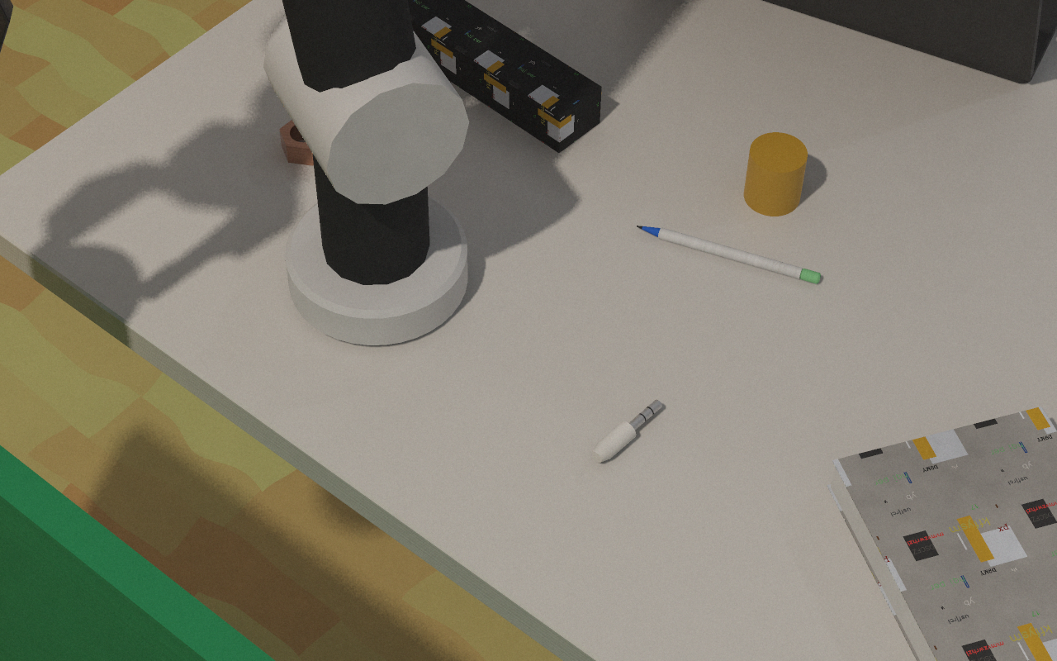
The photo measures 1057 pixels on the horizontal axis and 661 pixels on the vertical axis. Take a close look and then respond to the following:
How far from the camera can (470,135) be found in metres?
1.374

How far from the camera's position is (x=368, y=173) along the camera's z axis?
112.6cm

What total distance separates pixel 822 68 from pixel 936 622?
1.665 ft

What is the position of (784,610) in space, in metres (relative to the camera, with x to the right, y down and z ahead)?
(0.153, 0.166, 1.114)

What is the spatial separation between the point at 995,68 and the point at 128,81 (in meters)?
1.306

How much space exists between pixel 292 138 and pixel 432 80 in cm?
28.3

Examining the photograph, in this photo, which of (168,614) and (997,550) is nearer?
(168,614)

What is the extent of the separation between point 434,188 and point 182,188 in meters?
0.180

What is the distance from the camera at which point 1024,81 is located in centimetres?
141.4

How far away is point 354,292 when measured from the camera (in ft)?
4.024

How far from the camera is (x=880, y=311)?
126.7 centimetres

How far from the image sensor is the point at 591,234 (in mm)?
1311

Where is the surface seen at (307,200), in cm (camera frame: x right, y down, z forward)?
(-15.7, -9.2, 133.0)

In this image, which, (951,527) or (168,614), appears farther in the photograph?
(951,527)

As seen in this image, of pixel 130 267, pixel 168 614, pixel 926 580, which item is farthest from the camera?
pixel 130 267

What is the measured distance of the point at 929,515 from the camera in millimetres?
1127

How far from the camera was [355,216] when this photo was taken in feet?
3.878

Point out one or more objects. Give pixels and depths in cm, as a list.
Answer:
- pen [734,254]: 129.1 cm
- box [508,72]: 136.4 cm
